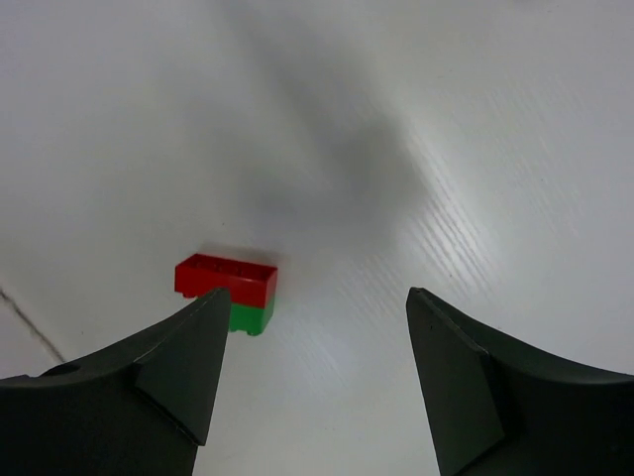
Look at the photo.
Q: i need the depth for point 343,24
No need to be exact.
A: 238 millimetres
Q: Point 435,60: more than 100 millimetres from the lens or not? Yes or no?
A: yes
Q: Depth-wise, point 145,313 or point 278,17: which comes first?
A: point 278,17
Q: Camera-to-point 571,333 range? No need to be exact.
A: 270 millimetres
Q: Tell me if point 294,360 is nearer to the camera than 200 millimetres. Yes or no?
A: no
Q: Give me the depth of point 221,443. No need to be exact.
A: 324 millimetres
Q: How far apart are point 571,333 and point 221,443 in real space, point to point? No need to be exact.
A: 285 millimetres
